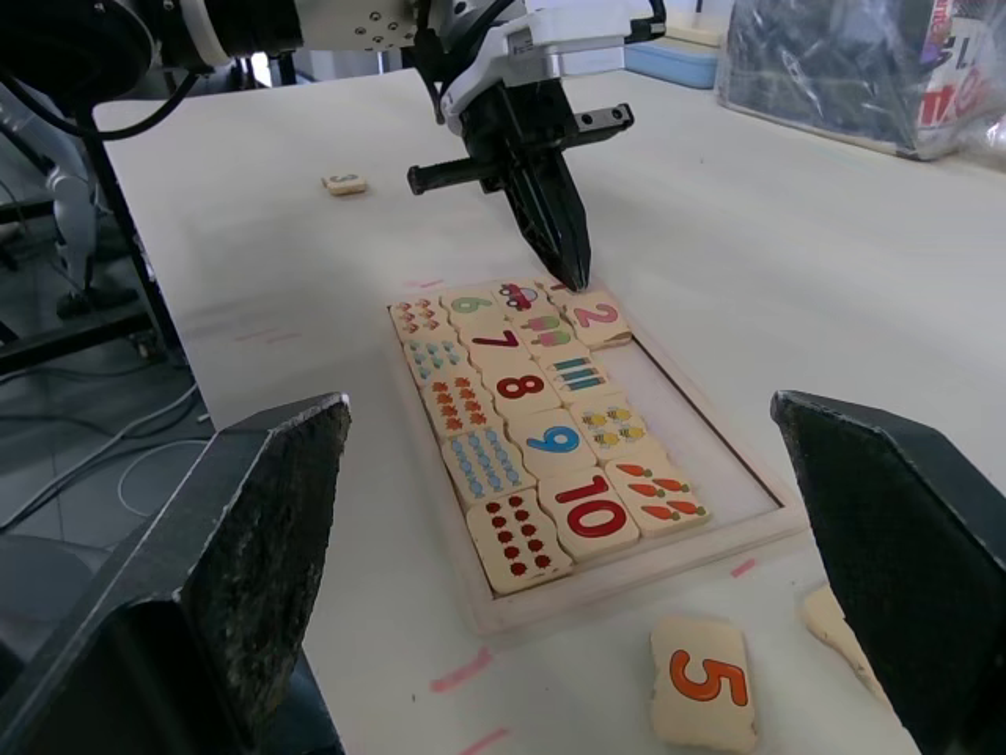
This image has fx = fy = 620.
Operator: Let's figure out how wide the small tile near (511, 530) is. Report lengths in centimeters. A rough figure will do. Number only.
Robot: 3
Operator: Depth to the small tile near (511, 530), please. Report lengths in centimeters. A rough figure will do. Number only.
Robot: 22
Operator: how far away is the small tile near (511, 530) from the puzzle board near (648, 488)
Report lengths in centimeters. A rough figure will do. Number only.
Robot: 5
